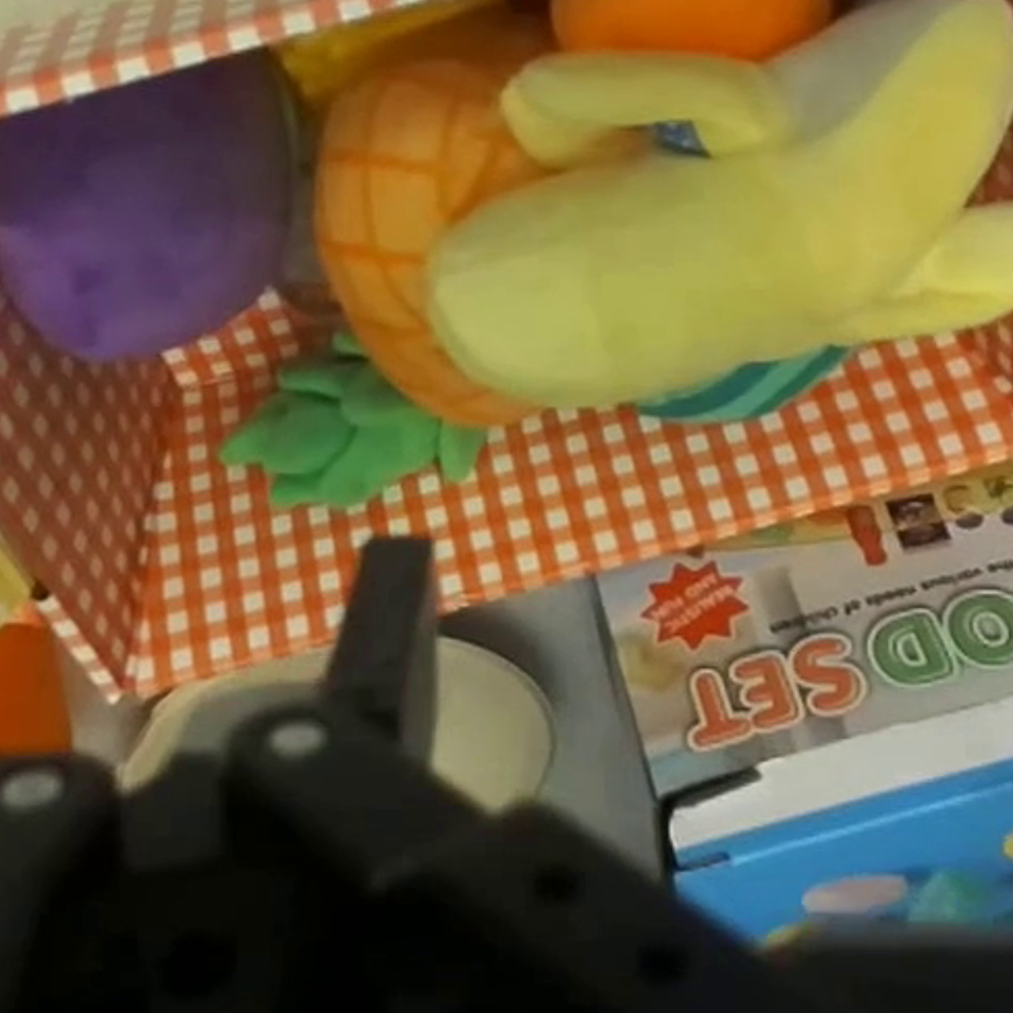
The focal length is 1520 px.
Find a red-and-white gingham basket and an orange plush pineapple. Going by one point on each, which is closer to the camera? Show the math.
Red-and-white gingham basket: pixel (142, 52), depth ≈ 28.2 cm
Orange plush pineapple: pixel (399, 196), depth ≈ 32.8 cm
Depths: 28.2 < 32.8
Answer: red-and-white gingham basket
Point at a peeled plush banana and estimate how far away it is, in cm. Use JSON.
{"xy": [742, 248], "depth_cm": 28.5}
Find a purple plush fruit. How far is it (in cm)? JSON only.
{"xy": [142, 202], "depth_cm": 33.1}
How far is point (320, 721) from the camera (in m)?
0.118
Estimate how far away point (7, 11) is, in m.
0.340
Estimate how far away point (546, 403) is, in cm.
30.7
